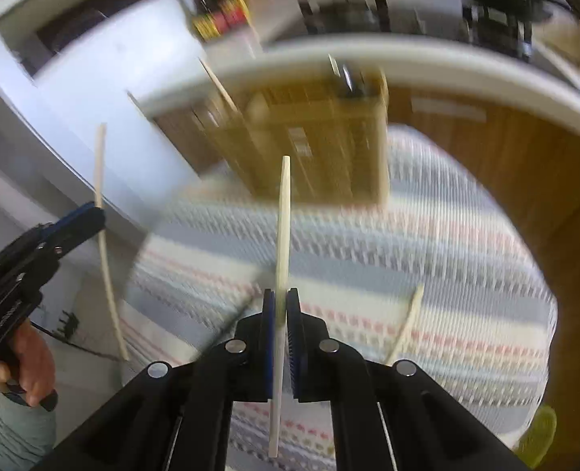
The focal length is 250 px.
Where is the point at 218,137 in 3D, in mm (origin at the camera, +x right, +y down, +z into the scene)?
(-74, -102, 237)

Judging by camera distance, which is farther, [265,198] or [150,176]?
[150,176]

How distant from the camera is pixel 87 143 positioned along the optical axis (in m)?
0.40

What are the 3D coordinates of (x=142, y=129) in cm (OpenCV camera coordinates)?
(-38.8, -28.2, 53.1)

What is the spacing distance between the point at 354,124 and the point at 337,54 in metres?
0.22

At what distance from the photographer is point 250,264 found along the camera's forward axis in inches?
11.75

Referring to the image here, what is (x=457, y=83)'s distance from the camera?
0.860 feet

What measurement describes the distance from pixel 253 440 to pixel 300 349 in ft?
0.72

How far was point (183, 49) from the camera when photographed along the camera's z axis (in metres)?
0.56

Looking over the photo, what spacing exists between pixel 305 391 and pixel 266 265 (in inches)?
8.95

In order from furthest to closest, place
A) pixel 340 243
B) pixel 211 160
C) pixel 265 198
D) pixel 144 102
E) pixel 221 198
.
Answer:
pixel 211 160 → pixel 144 102 → pixel 221 198 → pixel 265 198 → pixel 340 243

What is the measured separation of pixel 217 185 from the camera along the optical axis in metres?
0.38

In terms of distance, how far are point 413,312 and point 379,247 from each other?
0.262 feet

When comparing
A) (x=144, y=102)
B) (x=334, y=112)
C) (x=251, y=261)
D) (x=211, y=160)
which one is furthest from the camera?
(x=211, y=160)

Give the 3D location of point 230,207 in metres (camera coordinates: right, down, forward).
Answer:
(-0.085, -0.040, 0.352)

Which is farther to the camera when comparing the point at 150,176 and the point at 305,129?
the point at 150,176

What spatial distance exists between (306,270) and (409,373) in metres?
0.21

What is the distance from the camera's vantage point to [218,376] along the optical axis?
0.06 metres

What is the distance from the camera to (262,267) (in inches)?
11.51

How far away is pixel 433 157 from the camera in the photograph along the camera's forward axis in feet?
0.93

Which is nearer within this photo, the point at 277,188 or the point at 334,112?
the point at 334,112

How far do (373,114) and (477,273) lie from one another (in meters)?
0.19

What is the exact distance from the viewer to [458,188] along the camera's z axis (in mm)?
254
